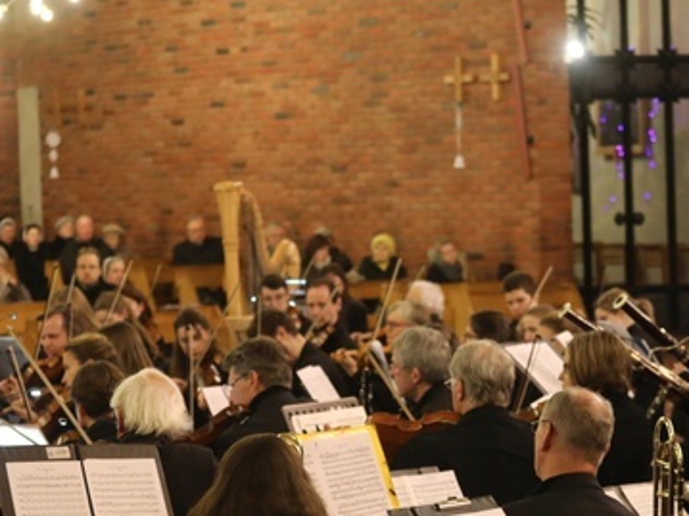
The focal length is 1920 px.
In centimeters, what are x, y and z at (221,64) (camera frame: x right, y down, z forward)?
(-121, -190, 1893)

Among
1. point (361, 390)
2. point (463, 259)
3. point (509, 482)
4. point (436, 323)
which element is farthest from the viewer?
point (463, 259)

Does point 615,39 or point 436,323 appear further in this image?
point 615,39

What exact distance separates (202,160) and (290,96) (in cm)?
126

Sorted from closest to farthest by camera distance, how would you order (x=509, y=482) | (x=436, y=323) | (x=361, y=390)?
(x=509, y=482)
(x=361, y=390)
(x=436, y=323)

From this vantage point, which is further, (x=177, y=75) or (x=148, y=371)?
(x=177, y=75)

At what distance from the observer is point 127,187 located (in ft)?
64.3

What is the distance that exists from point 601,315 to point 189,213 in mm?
8930

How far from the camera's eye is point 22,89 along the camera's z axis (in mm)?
20627

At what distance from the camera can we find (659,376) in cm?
677

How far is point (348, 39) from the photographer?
18077mm

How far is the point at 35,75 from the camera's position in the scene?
2043 cm

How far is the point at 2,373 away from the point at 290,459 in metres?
5.19

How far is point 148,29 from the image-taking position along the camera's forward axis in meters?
19.4

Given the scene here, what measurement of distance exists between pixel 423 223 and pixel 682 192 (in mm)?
2624

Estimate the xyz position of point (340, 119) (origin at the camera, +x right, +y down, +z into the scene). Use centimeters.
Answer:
(-4, -131, 1819)

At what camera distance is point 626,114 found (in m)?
17.8

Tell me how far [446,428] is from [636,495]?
1.17 meters

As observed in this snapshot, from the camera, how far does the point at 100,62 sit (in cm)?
1977

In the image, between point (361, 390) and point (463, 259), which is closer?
point (361, 390)

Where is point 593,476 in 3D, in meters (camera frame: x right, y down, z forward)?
(0.72, 0.63, 5.49)

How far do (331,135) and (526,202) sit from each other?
2.23m

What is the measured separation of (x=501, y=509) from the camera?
16.9 ft
